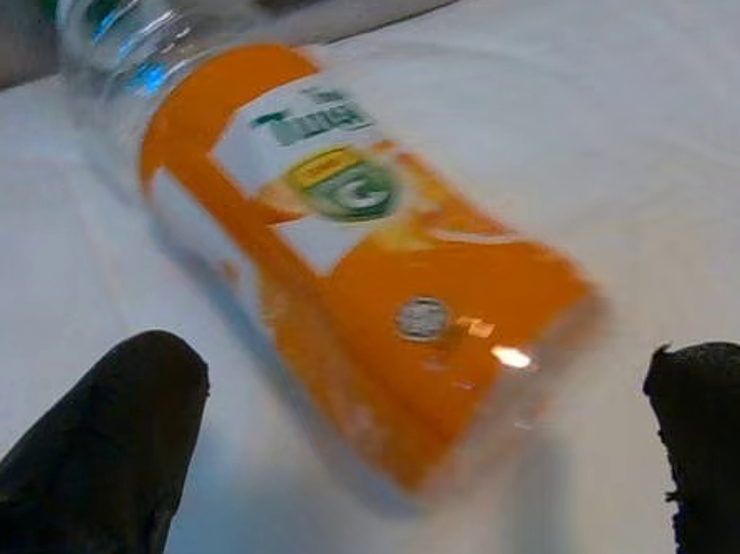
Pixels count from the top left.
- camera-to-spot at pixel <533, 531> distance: 14.7 centimeters.
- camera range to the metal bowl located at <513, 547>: Not visible.
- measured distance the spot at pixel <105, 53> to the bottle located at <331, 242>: 9.8 centimeters.
